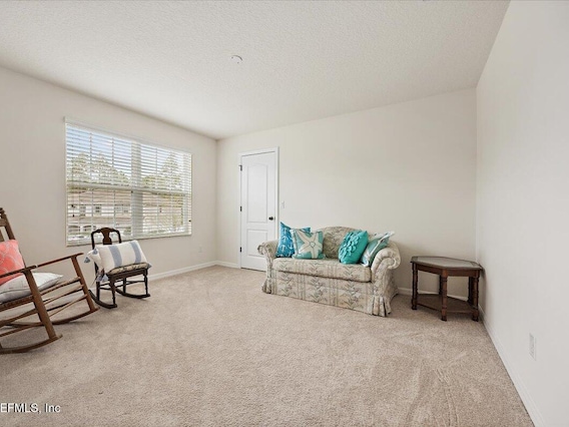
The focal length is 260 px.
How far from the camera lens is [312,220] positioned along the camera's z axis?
433cm

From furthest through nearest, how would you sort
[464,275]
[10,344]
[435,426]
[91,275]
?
[91,275]
[464,275]
[10,344]
[435,426]

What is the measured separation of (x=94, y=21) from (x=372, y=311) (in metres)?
3.63

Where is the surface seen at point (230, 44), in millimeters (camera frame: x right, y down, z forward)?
(-487, -1508, 2306)

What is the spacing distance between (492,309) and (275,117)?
3.55 meters

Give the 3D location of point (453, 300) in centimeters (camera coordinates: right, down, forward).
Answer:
(189, 98, 306)

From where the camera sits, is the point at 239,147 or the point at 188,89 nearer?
the point at 188,89

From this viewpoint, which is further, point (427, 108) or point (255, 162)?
point (255, 162)

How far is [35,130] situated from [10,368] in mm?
2486

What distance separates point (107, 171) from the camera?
139 inches

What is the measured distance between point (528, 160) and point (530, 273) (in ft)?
2.14

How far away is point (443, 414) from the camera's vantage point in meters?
1.44

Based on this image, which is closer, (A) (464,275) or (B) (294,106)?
(A) (464,275)

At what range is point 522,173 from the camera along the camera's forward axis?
67.0 inches

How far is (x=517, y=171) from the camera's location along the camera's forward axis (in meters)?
1.79

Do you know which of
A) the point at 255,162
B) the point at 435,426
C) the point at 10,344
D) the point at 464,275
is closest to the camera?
the point at 435,426

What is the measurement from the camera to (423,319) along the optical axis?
2741mm

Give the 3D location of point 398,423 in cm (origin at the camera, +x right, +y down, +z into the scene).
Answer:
(58, 107, 137)

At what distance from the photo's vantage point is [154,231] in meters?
4.18

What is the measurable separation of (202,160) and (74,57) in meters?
2.68

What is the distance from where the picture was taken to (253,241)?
16.1 ft

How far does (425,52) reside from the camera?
2535mm

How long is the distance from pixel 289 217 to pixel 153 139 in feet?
8.44
